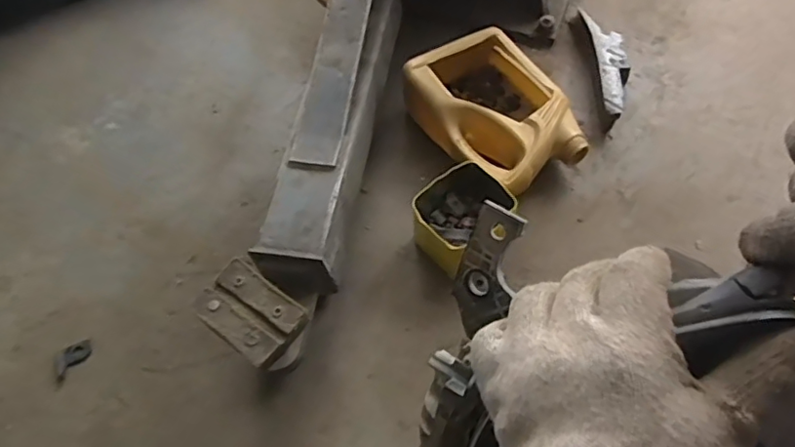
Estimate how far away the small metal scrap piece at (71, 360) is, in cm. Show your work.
Opposite edges: (54, 373), (90, 339)
Physical span: about 7.0 cm
Span in the image = sqrt((90 - 54)^2 + (373 - 339)^2) = 50 px
Focal length: about 570 px
Distance = focal length * physical span / span in the image = 570 * 7.0 / 50 = 79.8 cm
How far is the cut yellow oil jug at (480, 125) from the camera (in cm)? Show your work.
Opposite edges: (448, 42), (571, 165)
Physical span: about 29.2 cm
Span in the image = sqrt((571 - 448)^2 + (165 - 42)^2) = 174 px
Distance = focal length * physical span / span in the image = 570 * 29.2 / 174 = 95.7 cm
